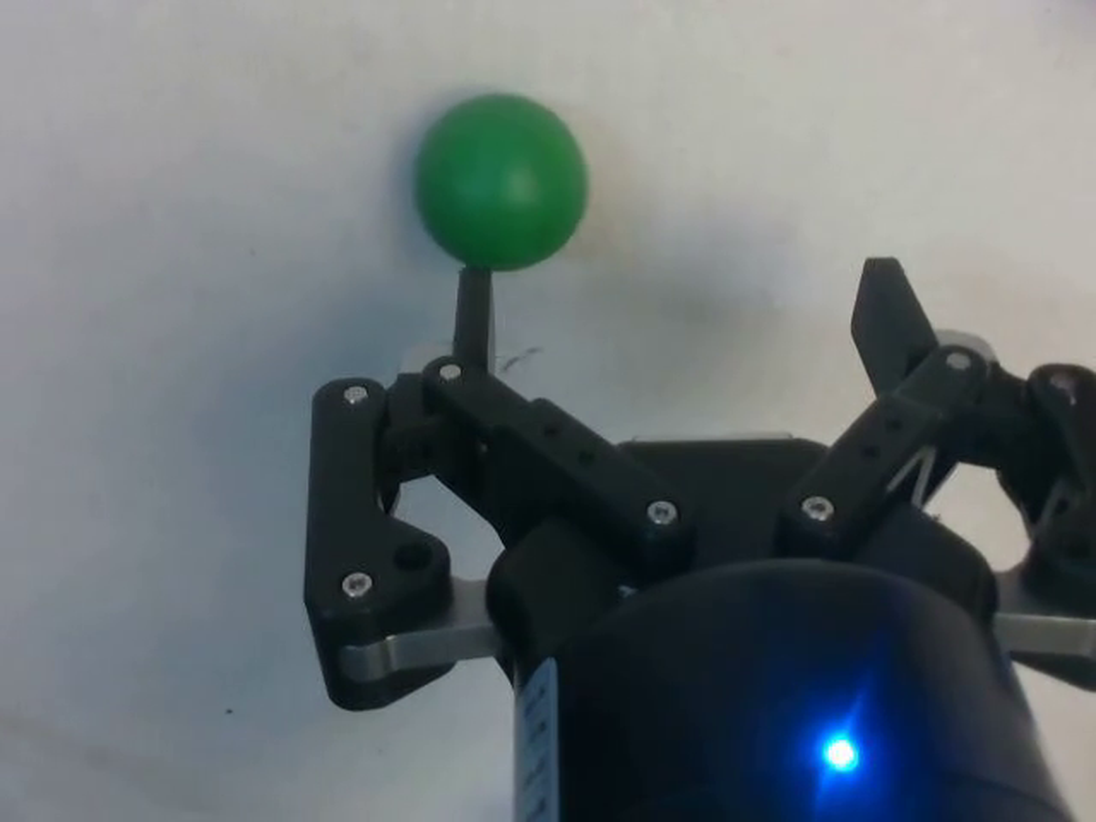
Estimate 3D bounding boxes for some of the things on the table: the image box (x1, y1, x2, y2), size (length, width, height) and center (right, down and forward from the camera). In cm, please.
1. green ball: [414, 94, 587, 271], [4.1, 3.6, 4.2], [-1.1, -6.2, 26.5] cm

